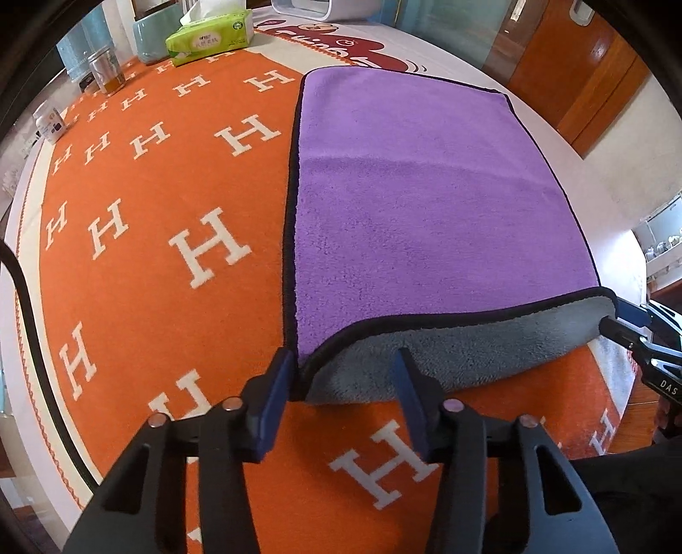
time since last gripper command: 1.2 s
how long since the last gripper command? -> 1.2 s
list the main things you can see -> towel, patterned tablecloth, grippers, tissue pack, small containers, wooden door
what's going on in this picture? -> Grippers are at a table where a two-tone cloth lies with its near edge folded over, on top of a patterned cover.
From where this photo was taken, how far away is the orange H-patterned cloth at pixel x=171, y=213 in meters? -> It's about 0.159 m away.
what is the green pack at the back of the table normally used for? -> holding and dispensing tissues
